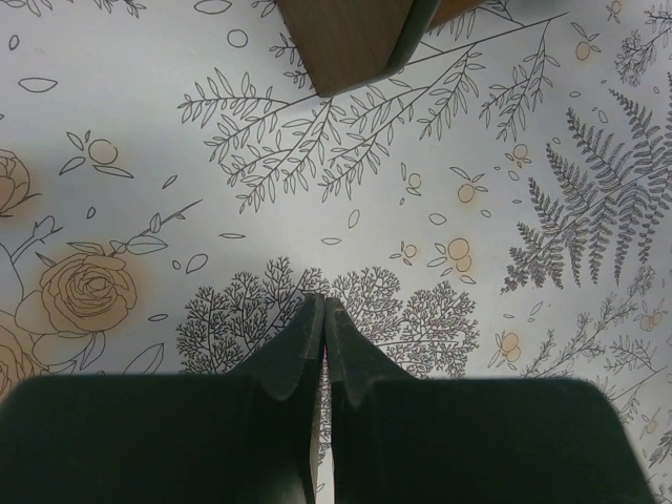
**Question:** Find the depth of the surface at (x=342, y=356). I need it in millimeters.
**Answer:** Approx. 90 mm.

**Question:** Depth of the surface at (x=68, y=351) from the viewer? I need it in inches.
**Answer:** Approx. 5 in.

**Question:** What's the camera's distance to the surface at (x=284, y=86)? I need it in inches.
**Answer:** Approx. 5 in.

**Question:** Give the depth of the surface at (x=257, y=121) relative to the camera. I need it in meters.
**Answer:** Approx. 0.14 m.

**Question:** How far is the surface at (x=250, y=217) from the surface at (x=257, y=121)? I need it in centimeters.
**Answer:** Approx. 3 cm.

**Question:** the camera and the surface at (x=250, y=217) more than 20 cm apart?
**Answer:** No.

